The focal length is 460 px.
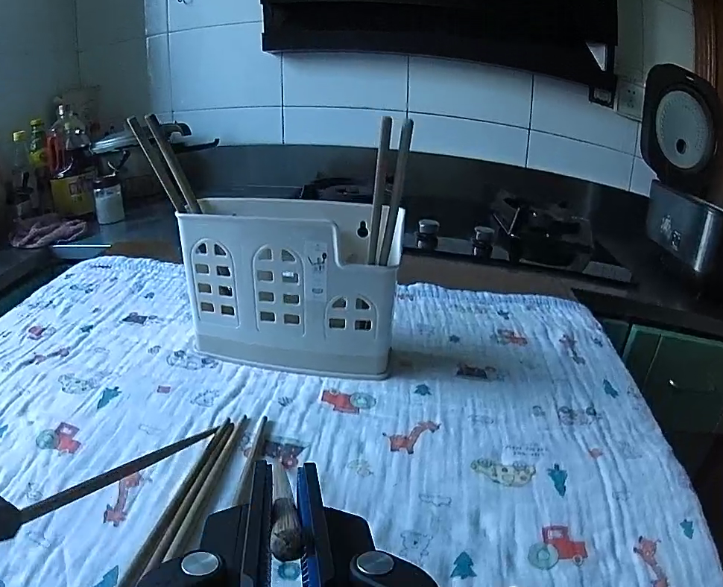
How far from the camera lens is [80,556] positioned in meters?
0.205

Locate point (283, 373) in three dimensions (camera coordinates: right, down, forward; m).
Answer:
(-0.070, 0.072, 0.408)

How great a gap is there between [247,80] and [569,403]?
112.1 cm

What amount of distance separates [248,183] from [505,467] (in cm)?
109.6

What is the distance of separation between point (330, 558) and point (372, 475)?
0.767ft

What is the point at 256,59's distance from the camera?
111.0 cm

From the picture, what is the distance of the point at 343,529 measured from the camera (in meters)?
0.089

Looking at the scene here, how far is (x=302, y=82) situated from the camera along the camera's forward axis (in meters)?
1.132

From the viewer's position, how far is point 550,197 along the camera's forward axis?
3.806 feet

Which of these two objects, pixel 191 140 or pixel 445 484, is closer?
pixel 445 484

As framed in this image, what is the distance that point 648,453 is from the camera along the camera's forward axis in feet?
1.097

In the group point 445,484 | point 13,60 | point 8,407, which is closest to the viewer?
point 445,484

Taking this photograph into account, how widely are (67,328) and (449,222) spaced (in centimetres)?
78.2

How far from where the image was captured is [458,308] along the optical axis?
22.21 inches

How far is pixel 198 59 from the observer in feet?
3.666

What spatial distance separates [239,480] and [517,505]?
193mm

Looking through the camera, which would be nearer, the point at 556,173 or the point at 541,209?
the point at 541,209

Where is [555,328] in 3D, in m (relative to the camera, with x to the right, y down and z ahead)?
(0.241, 0.036, 0.532)

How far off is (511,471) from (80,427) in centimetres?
34.1

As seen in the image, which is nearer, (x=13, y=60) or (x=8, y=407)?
(x=8, y=407)

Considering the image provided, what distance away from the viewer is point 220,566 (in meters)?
0.068

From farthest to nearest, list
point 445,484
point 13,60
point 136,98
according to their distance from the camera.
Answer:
point 136,98 → point 13,60 → point 445,484

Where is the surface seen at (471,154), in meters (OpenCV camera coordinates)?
(0.301, -0.373, 1.172)
